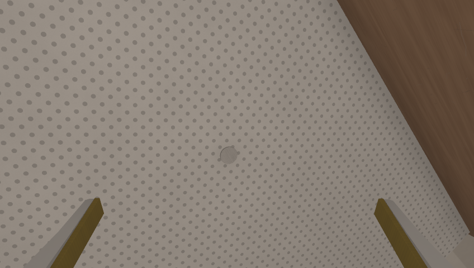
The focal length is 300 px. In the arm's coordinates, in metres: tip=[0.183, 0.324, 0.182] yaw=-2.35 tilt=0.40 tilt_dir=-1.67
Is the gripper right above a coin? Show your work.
Coin: at (228, 154)
Going straight down, the gripper lands at: (174, 112)
Offset right in the image ≈ 0.052 m
Offset up in the image ≈ -0.047 m
Image right, in the arm's axes = (cos(yaw), sin(yaw)) = (cos(-2.35), sin(-2.35)) = (-0.703, -0.711)
Image up, in the arm's axes = (-sin(yaw), cos(yaw)) = (0.711, -0.703)
Move = offset right * image right + offset up * image up = 0.052 * (-0.703, -0.711) + (-0.047) * (0.711, -0.703) = (-0.070, -0.004) m
Goal = tip + move = (0.183, 0.324) + (-0.070, -0.004) = (0.113, 0.320) m
Length of the move = sqrt((-0.070)^2 + (-0.004)^2) = 0.070 m
Lined up (within 0.02 m)? 0.070 >= 0.02, so no
